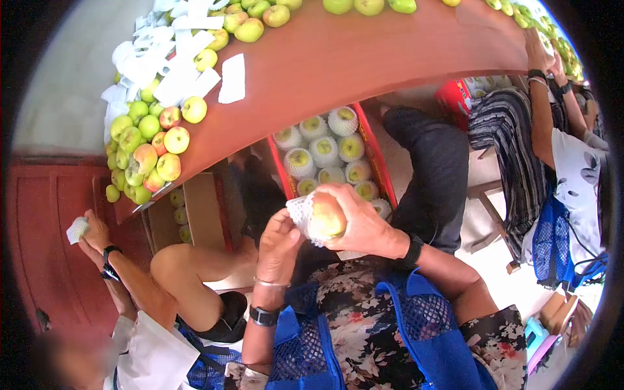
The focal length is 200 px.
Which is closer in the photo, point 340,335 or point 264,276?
point 340,335

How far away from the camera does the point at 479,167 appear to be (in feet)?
1.901

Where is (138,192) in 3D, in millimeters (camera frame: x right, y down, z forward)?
(-455, -25, 381)

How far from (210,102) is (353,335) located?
0.527 m

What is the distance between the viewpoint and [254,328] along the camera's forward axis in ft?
0.946

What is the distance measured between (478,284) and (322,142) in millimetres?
478

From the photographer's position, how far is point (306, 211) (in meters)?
0.306

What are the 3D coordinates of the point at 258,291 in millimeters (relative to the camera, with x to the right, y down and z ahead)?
(-80, 140, 283)

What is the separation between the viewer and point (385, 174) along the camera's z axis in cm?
48.4

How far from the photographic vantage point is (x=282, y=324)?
26.2 centimetres

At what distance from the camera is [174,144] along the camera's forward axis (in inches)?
13.80

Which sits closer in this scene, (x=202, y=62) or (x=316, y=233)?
(x=316, y=233)

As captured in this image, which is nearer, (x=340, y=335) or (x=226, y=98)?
(x=340, y=335)

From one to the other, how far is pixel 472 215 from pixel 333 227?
704 mm

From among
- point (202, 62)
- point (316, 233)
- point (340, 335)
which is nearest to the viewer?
point (340, 335)

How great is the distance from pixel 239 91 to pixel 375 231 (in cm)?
36.9

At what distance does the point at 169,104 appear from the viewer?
0.370 metres

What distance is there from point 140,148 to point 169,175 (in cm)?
10.5

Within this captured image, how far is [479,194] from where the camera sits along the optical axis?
0.592m

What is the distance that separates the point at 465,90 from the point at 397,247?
1.864 ft

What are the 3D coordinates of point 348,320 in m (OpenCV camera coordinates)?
(0.050, 0.155, 0.224)

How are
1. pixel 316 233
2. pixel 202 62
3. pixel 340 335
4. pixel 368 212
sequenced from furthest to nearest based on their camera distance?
pixel 202 62, pixel 316 233, pixel 368 212, pixel 340 335

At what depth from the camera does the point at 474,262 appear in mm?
626
